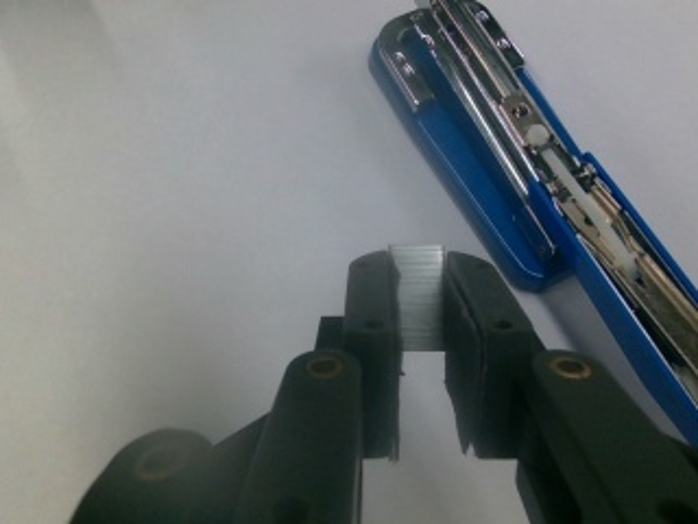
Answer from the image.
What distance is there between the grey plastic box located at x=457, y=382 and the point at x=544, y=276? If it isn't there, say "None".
None

